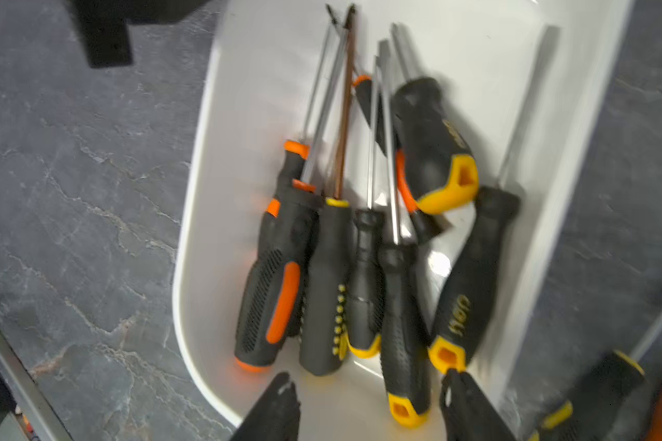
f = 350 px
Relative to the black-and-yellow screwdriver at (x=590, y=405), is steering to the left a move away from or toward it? Away from
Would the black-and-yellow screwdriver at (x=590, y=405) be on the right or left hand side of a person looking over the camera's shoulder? Right
